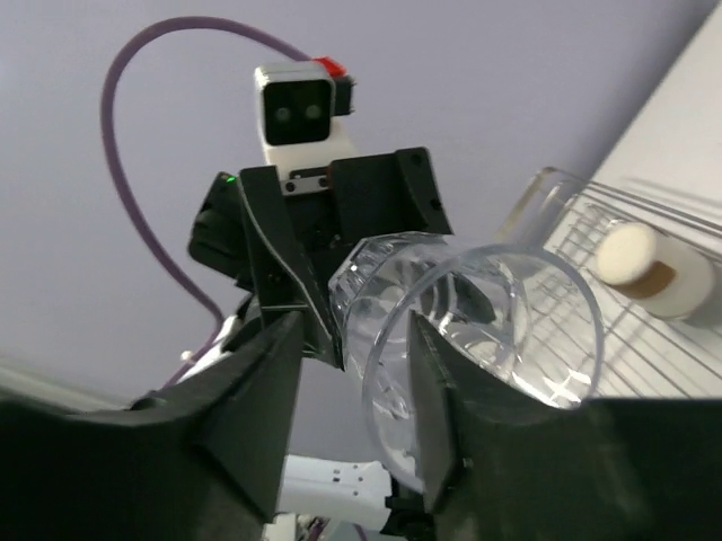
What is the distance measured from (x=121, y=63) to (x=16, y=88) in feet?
0.476

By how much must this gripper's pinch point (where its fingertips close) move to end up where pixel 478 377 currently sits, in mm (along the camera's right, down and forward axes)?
(27, 4, -59)

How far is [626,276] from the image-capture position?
1.320 ft

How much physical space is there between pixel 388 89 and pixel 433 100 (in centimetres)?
6.9

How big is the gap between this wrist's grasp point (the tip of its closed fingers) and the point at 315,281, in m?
0.060

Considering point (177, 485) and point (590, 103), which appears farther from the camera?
point (590, 103)

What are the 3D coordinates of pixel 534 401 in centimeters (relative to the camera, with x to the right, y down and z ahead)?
(2.9, 2.3, 7.7)

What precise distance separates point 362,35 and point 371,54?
0.027 metres

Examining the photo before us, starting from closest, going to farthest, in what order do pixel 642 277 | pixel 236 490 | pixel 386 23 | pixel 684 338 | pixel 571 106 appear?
pixel 236 490
pixel 642 277
pixel 684 338
pixel 386 23
pixel 571 106

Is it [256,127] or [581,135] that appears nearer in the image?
[256,127]

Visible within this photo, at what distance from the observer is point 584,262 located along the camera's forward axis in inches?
24.41

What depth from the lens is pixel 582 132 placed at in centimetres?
69.3

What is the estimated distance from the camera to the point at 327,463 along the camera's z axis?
53.2 cm

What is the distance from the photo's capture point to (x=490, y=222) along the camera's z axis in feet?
2.412

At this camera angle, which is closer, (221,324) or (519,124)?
(519,124)

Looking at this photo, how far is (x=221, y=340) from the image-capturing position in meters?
0.400

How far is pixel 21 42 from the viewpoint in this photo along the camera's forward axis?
0.566m

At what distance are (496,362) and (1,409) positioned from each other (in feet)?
0.507

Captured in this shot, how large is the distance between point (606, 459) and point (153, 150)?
70.6cm

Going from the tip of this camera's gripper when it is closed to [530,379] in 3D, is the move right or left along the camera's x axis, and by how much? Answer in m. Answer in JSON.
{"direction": "right", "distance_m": 0.064}

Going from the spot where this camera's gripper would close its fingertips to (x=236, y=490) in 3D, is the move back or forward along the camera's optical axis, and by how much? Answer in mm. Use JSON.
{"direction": "back", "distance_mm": 65}

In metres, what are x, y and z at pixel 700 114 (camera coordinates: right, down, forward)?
(0.413, -0.192, 0.548)

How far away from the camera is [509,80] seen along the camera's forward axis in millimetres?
652

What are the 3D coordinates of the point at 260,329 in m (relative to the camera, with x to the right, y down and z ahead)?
(-0.089, 0.050, 0.359)

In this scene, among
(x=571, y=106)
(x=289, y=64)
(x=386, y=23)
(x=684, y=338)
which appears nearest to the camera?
(x=289, y=64)

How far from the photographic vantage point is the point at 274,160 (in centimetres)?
26.9

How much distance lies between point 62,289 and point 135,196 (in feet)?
0.667
